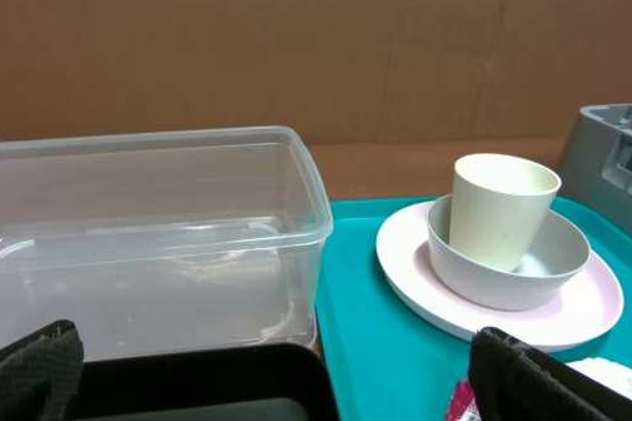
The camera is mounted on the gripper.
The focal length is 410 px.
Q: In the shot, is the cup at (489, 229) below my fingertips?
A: no
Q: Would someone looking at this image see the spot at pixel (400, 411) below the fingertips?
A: yes
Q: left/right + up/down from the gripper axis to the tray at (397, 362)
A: right: 3.2 inches, then down: 5.8 inches
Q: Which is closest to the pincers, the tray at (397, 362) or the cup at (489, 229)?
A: tray
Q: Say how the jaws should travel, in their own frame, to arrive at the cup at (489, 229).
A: right: 6.6 inches, then down: 3.5 inches, then forward: 8.0 inches
